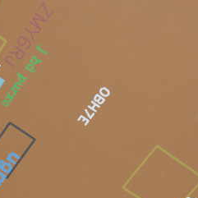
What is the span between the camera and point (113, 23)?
0.438 ft

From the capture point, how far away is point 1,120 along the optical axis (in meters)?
0.139

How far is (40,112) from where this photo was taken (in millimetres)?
140

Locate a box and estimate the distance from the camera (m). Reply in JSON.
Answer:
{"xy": [121, 107], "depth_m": 0.141}

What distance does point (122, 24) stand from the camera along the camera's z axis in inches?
5.26

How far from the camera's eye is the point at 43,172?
5.72 inches

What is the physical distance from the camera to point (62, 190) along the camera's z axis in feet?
0.484
